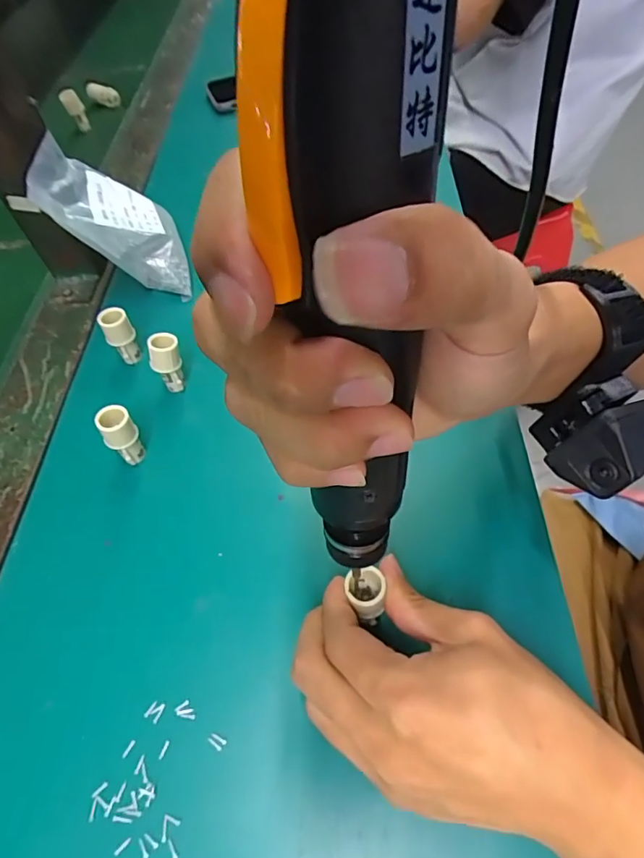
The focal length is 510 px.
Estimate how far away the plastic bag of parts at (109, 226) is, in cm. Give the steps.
Opposite edges: (28, 169), (191, 285)
Real span ≈ 15.7 cm
Span in the image = √((191 − 28)² + (285 − 169)²) = 200 px
Depth = focal length × real span / span in the image = 510 × 15.7 / 200 = 40.0 cm
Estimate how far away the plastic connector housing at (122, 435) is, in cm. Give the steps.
Opposite edges: (106, 406), (135, 465)
Real span ≈ 4.0 cm
Span in the image = √((135 − 106)² + (465 − 406)²) = 66 px
Depth = focal length × real span / span in the image = 510 × 4.0 / 66 = 30.9 cm
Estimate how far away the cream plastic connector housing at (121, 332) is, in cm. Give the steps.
Opposite edges: (106, 308), (135, 363)
Real span ≈ 4.5 cm
Span in the image = √((135 − 106)² + (363 − 308)²) = 62 px
Depth = focal length × real span / span in the image = 510 × 4.5 / 62 = 37.0 cm
